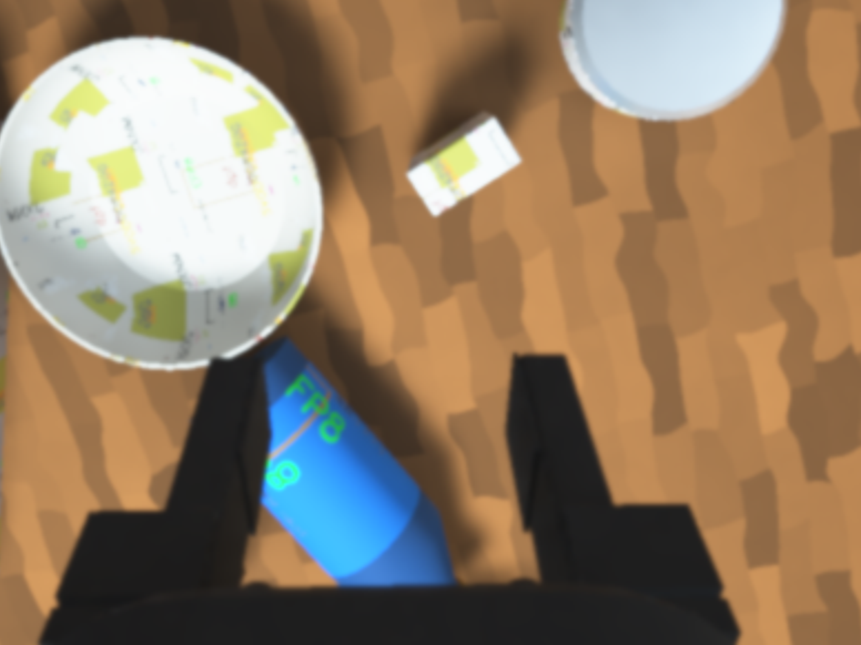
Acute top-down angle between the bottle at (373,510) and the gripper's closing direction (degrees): 51
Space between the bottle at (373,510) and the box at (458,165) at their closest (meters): 0.09
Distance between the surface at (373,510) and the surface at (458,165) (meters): 0.16
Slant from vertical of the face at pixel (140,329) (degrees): 27
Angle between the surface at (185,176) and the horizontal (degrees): 0
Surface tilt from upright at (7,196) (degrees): 8
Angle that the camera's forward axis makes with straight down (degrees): 18
